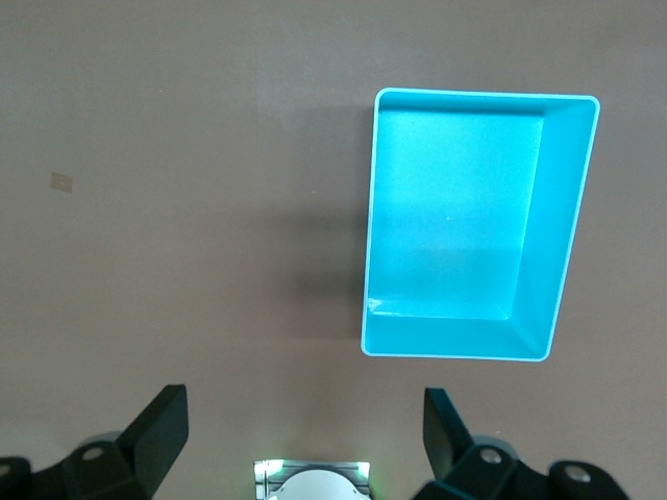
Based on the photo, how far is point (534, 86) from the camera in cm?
51.5

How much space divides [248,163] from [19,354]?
19.17 inches

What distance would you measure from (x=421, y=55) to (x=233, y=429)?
632mm

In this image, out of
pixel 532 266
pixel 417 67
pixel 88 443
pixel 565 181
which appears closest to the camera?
pixel 88 443

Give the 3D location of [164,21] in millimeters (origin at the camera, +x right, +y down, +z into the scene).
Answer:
(-216, -290, 503)

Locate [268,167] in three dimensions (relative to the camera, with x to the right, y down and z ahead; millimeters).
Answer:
(-92, -115, 550)

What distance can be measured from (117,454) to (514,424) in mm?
687

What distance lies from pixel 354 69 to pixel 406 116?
9.0 cm

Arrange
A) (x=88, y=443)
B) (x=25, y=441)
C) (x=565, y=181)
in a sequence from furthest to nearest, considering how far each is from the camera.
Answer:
(x=25, y=441) > (x=565, y=181) > (x=88, y=443)

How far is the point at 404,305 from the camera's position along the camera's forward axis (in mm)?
600

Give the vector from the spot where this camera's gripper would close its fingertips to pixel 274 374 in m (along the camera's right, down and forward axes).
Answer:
(-0.086, 0.135, 0.473)

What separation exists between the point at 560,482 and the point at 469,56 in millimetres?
525

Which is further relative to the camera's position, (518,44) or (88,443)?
(518,44)

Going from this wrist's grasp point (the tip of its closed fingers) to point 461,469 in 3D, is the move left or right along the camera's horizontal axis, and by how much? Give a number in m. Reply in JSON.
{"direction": "right", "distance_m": 0.042}

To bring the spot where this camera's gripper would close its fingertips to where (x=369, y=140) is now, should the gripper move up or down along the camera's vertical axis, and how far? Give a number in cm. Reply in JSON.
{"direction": "up", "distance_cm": 20.9}

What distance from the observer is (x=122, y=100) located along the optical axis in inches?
20.83

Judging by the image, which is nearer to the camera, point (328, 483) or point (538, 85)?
point (538, 85)

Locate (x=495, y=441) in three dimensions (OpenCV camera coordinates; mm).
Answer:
(264, 314, 662)

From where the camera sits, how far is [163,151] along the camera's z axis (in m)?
0.55

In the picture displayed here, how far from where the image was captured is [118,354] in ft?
2.08

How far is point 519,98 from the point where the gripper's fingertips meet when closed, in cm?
41.5

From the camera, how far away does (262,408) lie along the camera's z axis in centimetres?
65.5

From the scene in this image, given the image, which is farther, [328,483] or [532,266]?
[328,483]

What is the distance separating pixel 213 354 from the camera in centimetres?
62.9

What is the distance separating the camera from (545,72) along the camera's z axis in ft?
1.68

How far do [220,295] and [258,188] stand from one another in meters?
0.17

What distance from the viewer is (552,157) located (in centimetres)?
50.4
